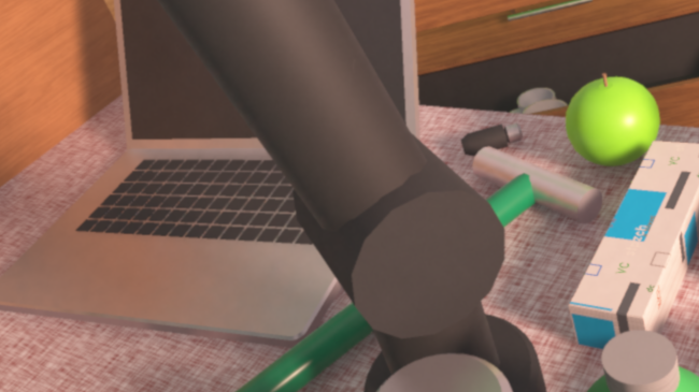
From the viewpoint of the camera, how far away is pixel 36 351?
2.295 ft

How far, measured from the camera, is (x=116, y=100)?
3.500ft

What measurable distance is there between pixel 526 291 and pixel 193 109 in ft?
1.40

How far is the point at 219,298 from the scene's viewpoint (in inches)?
25.99

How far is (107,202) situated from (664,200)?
522 mm

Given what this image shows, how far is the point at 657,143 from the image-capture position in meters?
0.60

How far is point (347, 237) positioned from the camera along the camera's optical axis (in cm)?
39.2

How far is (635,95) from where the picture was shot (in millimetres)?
621

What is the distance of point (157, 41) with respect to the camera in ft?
2.87

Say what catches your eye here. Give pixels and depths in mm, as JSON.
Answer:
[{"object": "box", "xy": [647, 244], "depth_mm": 527}, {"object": "plug", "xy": [490, 138], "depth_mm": 712}, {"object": "hammer", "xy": [351, 324], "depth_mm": 574}]

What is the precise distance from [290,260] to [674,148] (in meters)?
0.30

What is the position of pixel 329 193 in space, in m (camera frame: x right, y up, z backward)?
(-0.009, 0.001, -0.384)

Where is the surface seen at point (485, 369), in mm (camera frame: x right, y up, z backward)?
(59, -76, -373)

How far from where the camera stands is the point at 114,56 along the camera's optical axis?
41.76 inches
